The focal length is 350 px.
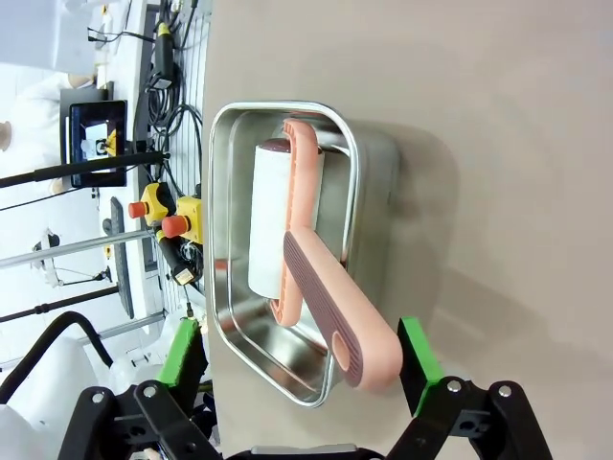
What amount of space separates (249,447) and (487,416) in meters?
0.440

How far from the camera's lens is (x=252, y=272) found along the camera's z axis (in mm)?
241

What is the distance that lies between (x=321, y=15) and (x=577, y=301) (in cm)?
23.9

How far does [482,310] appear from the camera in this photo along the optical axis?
17.3 centimetres

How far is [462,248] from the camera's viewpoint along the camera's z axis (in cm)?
17.7

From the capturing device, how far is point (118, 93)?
2.864 feet

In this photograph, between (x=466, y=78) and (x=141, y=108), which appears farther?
(x=141, y=108)

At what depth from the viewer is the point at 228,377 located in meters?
0.411

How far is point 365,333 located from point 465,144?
0.116m

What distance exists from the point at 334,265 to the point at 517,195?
0.099 meters

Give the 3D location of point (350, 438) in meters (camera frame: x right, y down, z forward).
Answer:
(0.038, 0.181, 0.271)

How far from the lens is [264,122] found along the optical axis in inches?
9.24

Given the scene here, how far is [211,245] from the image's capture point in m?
0.256

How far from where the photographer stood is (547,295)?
0.477ft

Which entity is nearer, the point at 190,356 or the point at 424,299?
the point at 190,356

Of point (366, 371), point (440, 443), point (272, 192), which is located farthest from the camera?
point (272, 192)

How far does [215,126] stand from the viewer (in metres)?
0.220

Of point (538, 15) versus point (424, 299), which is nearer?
point (538, 15)

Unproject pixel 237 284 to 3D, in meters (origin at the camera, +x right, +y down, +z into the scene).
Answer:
(-0.058, 0.040, 0.279)

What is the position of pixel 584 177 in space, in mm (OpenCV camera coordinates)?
(129, -27, 123)

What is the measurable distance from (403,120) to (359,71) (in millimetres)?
46

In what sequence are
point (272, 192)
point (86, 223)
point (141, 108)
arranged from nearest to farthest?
1. point (272, 192)
2. point (141, 108)
3. point (86, 223)

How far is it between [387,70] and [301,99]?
0.074 m
